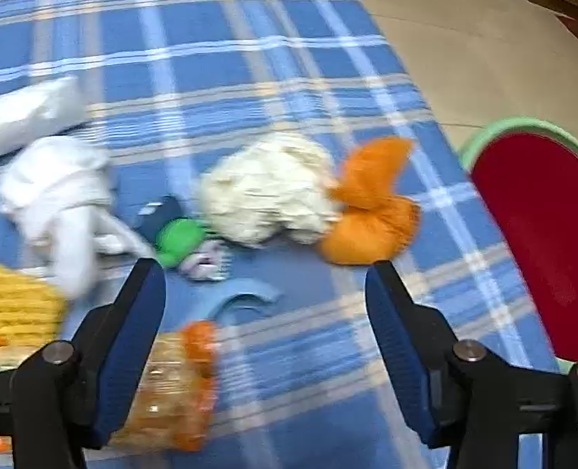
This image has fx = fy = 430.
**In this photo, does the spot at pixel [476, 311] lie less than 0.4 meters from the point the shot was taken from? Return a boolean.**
True

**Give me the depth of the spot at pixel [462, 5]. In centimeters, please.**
153.4

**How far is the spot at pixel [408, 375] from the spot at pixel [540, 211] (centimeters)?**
43.6

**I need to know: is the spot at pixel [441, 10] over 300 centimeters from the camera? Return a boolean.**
False

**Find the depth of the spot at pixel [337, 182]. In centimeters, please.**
19.5

